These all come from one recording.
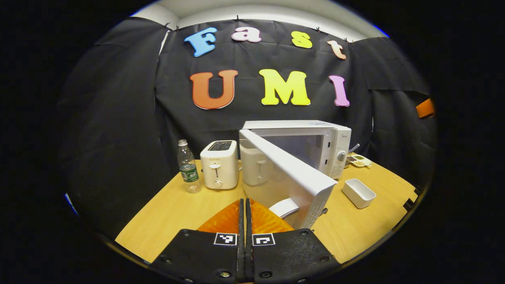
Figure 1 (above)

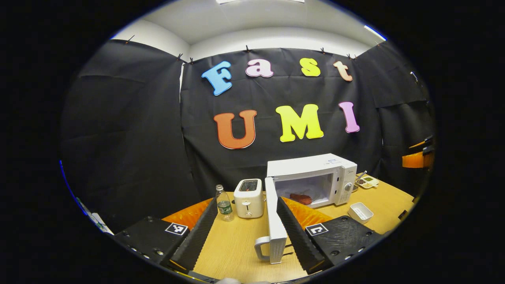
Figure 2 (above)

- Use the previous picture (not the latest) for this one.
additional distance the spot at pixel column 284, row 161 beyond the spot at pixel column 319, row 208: 5 cm
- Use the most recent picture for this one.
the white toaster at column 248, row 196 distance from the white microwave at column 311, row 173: 27 cm
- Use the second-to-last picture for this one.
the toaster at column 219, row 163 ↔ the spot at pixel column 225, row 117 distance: 44 cm
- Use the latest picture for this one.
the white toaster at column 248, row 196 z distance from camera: 46 cm
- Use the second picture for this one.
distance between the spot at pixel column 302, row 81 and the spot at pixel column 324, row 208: 98 cm
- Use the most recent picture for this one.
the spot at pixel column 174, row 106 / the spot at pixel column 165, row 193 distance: 68 cm
